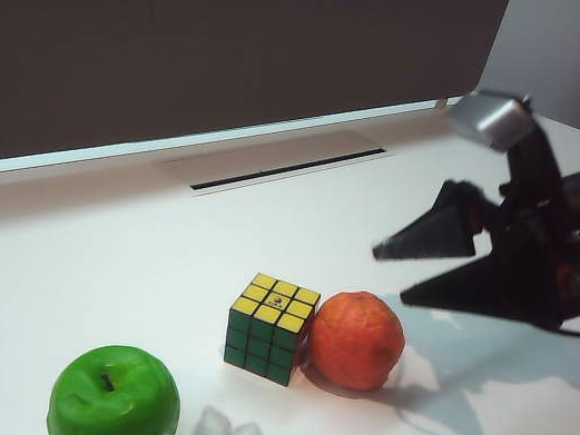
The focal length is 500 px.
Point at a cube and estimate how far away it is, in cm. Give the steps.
Pixel: (272, 316)
Endpoints: (251, 371), (284, 280)
Apparent span = √((284 − 251)² + (371 − 280)²) = 97 px
True span ≈ 7.9 cm
Distance = focal length × true span ÷ apparent span = 500 × 7.9 ÷ 97 = 40.7 cm
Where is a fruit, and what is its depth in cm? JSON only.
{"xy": [112, 408], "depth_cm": 28.5}
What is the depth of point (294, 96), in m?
0.836
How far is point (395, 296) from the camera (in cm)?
51.7
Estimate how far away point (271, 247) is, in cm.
56.8
